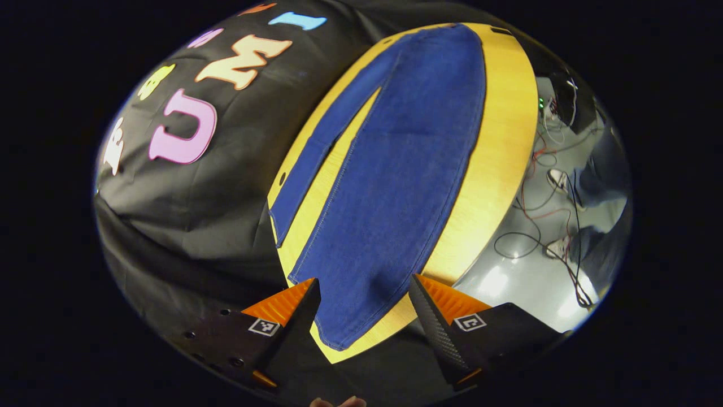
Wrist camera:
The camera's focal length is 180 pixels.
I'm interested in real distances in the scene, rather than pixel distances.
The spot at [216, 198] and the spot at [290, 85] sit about 57.4 cm from each other.
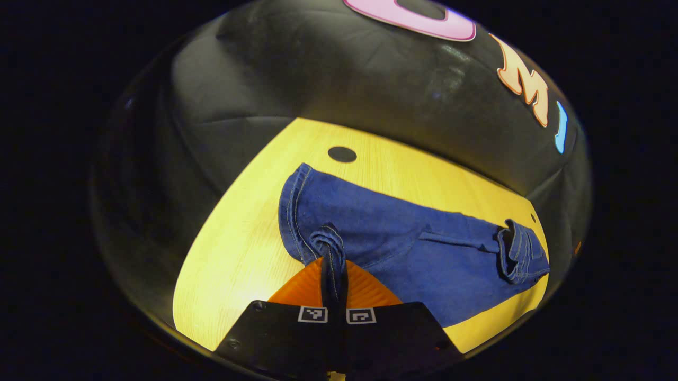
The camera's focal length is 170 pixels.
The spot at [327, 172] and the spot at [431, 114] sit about 27.8 cm from each other.
